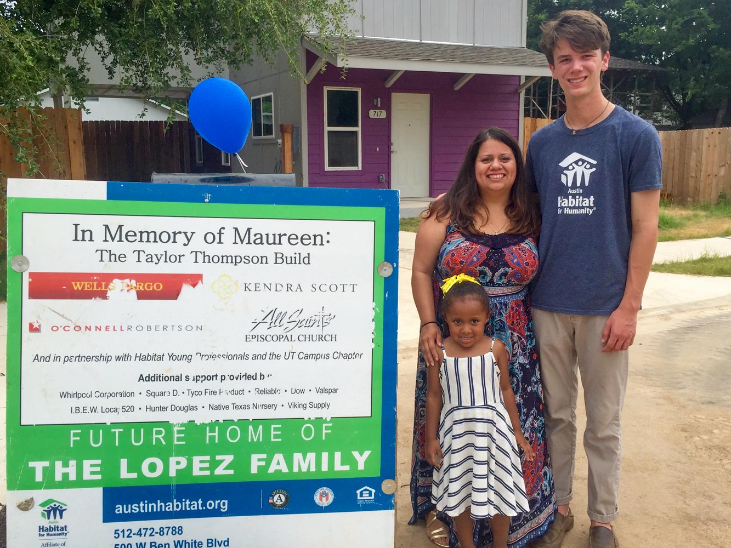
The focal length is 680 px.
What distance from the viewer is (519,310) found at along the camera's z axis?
2.83 m

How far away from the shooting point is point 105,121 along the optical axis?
15.3 metres

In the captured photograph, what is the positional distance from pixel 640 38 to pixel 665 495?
31169mm

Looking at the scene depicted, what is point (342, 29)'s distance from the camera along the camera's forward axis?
10.8 metres

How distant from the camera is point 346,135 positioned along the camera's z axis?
14.3 meters

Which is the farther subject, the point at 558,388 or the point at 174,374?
the point at 558,388

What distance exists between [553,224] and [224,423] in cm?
151

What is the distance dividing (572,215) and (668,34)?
31364 millimetres

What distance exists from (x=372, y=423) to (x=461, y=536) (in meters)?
0.78

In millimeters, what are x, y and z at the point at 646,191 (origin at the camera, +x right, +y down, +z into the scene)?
(1088, -319, 2615)

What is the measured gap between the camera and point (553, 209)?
2755mm

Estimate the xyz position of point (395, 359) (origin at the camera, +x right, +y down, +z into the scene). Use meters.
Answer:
(0.10, 0.29, 2.28)

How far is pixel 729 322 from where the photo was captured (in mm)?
6537

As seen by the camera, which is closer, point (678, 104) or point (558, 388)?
point (558, 388)

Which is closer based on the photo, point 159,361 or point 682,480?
point 159,361

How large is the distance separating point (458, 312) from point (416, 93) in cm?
1301

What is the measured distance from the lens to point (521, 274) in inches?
108

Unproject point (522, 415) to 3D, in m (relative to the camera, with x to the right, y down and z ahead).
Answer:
(0.65, 0.59, 2.82)

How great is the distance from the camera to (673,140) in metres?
16.3

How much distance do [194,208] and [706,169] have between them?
627 inches

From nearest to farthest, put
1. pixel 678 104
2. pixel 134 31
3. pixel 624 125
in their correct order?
pixel 624 125
pixel 134 31
pixel 678 104

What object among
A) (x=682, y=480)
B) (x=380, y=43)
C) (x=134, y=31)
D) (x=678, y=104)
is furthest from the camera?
(x=678, y=104)

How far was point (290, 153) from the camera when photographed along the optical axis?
998cm
